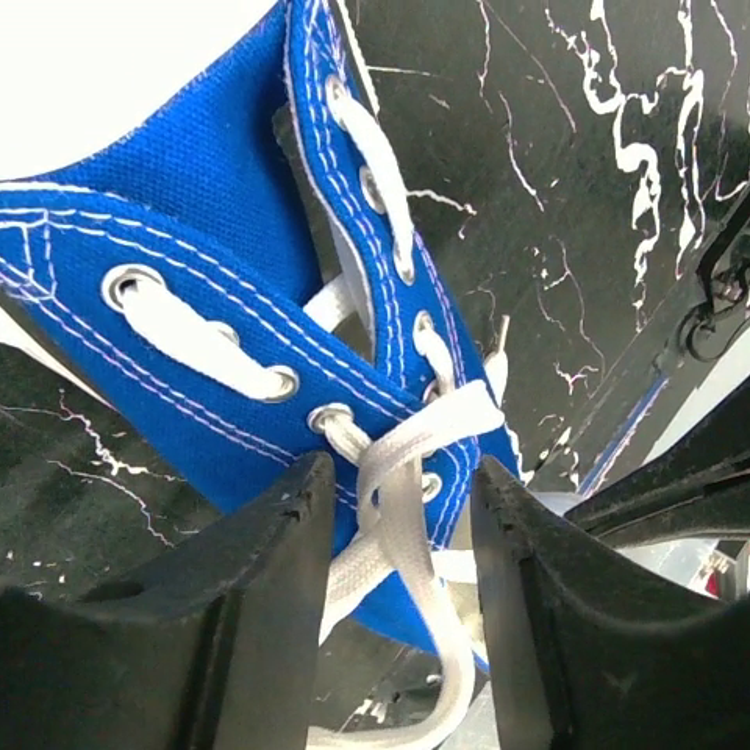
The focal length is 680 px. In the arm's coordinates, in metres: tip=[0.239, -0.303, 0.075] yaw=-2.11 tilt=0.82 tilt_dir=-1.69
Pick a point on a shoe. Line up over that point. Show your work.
Shoe: at (47, 149)
Where the gripper would land: (399, 462)
Error right in the picture ≈ -0.049 m
Error up in the picture ≈ 0.073 m
Picture right, in the arm's axes = (cos(yaw), sin(yaw)) = (cos(-2.11), sin(-2.11)) = (-0.513, -0.858)
Picture up, in the arm's axes = (-sin(yaw), cos(yaw)) = (0.858, -0.513)
Move = error right * picture right + error up * picture up = -0.049 * (-0.513, -0.858) + 0.073 * (0.858, -0.513) = (0.088, 0.005) m
Target = tip + move = (0.239, -0.303) + (0.088, 0.005) = (0.327, -0.298) m
Length of the move = sqrt(0.088^2 + 0.005^2) = 0.088 m
Lined up before the move (within 0.02 m)? 0.088 >= 0.02, so no
